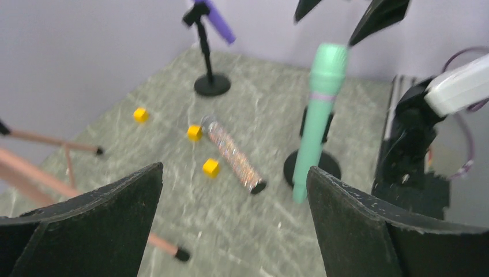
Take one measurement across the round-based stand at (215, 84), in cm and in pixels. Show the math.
Real span ≈ 10.5 cm
Opposite edges: (194, 87), (230, 83)
Apparent span = √((230 − 194)² + (87 − 83)²) = 36 px
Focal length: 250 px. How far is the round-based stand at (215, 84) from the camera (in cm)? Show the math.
Depth = focal length × real span / apparent span = 250 × 10.5 / 36 = 72.9 cm
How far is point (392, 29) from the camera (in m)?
0.645
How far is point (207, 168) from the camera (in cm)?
51.0
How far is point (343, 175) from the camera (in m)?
0.503
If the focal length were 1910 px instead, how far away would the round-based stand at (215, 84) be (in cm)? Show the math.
Depth = focal length × real span / apparent span = 1910 × 10.5 / 36 = 557.1 cm
